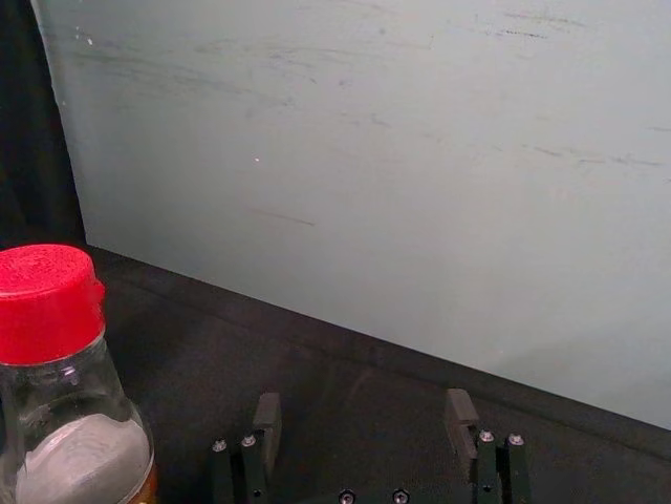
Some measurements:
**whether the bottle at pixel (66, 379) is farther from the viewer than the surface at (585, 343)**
No

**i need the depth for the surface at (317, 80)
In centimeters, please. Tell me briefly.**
Estimated at 60 centimeters.

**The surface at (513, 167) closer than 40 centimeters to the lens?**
No

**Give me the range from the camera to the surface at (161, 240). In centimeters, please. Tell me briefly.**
Roughly 82 centimeters.

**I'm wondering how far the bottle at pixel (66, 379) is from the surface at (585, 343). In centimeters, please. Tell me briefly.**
About 69 centimeters apart.

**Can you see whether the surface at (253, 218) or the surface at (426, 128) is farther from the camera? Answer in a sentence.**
The surface at (253, 218) is more distant.

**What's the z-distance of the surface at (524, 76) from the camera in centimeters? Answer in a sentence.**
It's roughly 51 centimeters from the lens.

